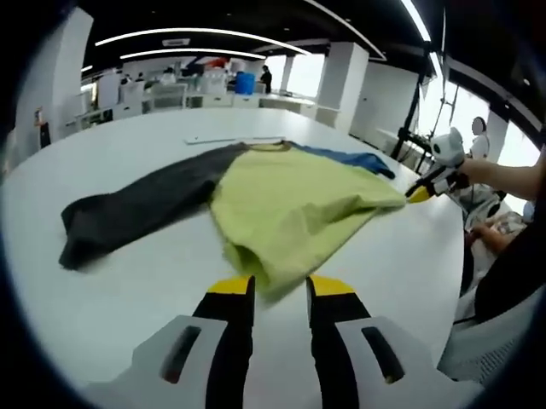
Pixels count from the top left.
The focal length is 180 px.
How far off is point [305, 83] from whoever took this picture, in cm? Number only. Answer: 469
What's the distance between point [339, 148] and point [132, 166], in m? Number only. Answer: 0.58
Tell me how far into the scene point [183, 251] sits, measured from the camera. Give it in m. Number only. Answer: 0.16
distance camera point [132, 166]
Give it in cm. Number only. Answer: 26
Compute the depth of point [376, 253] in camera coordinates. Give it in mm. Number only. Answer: 199
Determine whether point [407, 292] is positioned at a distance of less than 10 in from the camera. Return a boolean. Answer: True
